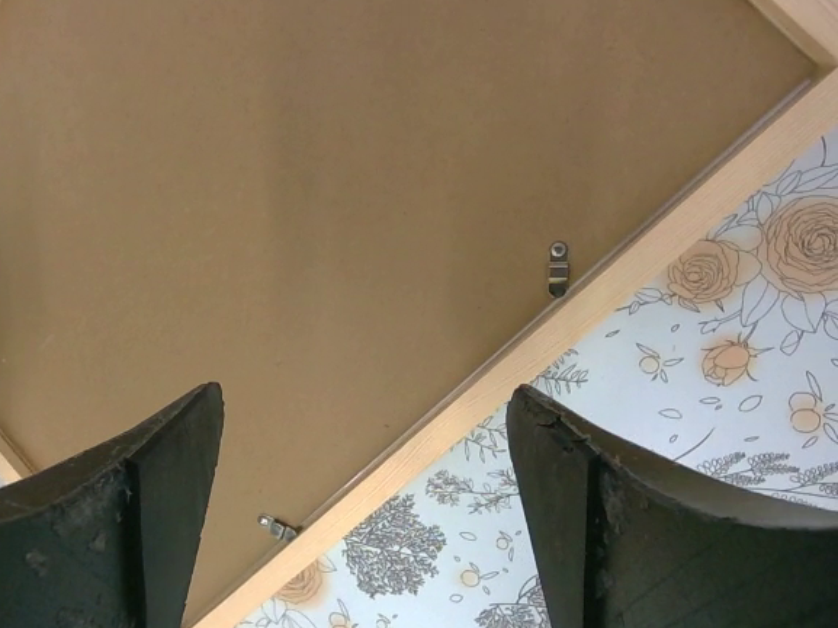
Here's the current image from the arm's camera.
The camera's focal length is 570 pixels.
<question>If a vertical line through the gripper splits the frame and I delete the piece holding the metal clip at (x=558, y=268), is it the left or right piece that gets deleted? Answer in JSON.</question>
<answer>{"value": "right"}</answer>
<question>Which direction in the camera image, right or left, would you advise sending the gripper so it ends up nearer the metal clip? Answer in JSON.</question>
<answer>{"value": "right"}</answer>
